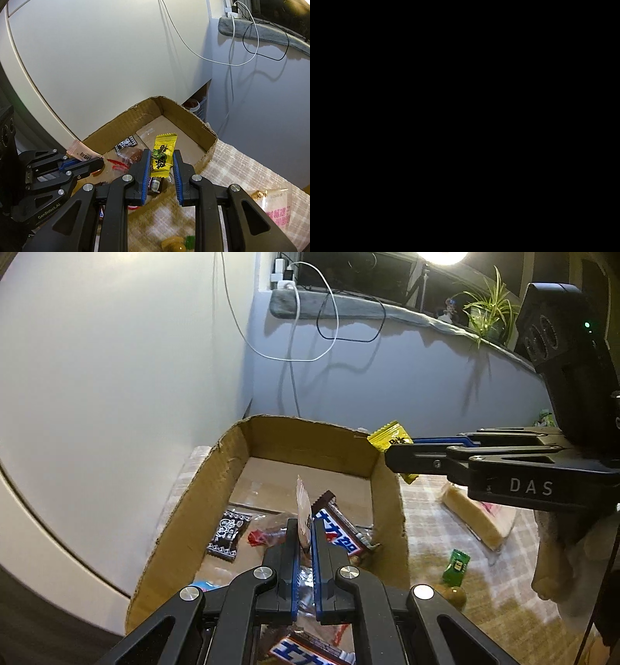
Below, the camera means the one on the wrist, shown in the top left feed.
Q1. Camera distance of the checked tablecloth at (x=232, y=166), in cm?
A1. I'd say 19.3 centimeters.

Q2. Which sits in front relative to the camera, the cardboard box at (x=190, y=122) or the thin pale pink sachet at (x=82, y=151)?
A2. The thin pale pink sachet is closer to the camera.

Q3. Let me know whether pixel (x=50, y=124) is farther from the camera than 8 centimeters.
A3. Yes

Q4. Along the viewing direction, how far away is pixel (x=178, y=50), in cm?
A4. 35.8 centimeters or so.

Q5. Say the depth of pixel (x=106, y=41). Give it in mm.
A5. 216 millimeters from the camera.

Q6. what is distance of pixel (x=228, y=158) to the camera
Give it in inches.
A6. Approximately 8.1 inches.

